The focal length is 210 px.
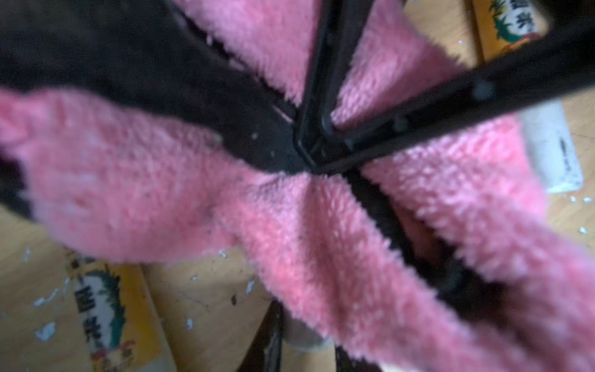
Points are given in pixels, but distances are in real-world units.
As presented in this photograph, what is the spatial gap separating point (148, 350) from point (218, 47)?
107 mm

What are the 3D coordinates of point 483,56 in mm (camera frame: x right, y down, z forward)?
(110, -77, 129)

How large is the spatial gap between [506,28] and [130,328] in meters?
0.224

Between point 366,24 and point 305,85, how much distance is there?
21 mm

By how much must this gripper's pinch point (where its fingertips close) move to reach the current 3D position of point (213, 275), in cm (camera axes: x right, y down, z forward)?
(-4.5, -1.0, 0.8)

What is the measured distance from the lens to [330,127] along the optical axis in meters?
0.062

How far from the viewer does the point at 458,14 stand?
13.2 centimetres

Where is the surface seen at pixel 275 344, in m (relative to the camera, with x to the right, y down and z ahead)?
(-0.010, 0.048, 0.069)

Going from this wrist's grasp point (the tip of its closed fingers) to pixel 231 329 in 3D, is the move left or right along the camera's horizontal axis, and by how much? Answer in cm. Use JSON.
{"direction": "left", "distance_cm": 3.6}

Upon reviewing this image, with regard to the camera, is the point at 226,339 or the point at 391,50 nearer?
the point at 391,50

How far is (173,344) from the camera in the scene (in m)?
0.099

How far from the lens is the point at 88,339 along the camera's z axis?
78mm

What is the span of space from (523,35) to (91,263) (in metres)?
0.226

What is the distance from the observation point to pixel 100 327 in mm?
79

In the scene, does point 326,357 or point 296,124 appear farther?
point 326,357

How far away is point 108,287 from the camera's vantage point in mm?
82

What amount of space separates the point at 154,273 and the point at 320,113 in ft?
0.351

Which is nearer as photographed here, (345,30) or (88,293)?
(345,30)

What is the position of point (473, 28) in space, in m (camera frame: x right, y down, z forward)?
(0.106, -0.095, 0.131)

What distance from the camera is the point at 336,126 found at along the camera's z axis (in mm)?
62

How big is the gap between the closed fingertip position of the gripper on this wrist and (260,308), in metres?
0.024

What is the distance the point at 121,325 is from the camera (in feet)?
0.264

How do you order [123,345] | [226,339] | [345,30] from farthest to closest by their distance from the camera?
[226,339]
[123,345]
[345,30]

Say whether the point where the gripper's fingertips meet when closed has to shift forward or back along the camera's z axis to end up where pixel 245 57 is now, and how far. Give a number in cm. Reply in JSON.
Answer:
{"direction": "back", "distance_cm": 3.4}

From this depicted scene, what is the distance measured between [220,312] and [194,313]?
1.2 cm

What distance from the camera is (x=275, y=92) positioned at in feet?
0.220

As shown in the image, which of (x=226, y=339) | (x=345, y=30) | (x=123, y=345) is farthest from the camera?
(x=226, y=339)
